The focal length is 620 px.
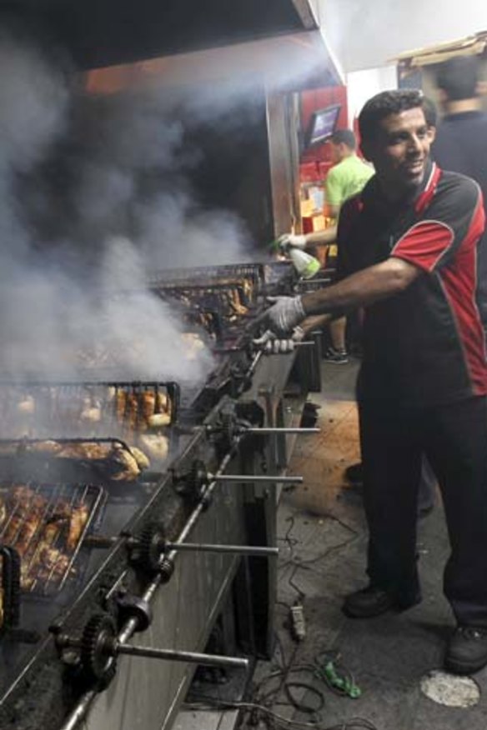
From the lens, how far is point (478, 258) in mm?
3043

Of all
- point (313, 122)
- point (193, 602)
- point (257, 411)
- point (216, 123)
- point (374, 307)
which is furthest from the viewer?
point (313, 122)

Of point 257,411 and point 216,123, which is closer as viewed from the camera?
point 257,411

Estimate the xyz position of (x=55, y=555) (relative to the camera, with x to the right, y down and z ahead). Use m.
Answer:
(-0.44, 0.44, 1.43)

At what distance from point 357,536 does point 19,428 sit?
2.34 meters

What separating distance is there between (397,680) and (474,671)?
334 millimetres

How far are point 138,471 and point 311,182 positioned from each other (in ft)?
26.8

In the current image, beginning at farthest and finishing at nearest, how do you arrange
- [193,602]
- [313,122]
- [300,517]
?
[313,122] → [300,517] → [193,602]

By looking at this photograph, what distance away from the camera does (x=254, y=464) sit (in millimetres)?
2562

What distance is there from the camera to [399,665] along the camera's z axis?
2.73 m

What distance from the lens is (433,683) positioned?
2.61m

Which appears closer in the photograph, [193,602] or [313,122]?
[193,602]

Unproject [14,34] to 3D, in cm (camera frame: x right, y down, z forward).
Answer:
(-114, -164, 305)

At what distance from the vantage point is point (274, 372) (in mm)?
3395

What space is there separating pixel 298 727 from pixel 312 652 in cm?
44

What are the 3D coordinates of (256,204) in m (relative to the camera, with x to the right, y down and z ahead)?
(0.11, -1.37, 5.27)

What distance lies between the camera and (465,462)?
2.61 m

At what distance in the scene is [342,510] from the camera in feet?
13.5

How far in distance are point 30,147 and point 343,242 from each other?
1986 mm

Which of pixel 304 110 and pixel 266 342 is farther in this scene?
pixel 304 110

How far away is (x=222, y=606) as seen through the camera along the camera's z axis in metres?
2.18

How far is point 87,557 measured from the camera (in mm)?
1389

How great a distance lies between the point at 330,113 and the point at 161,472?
794 centimetres
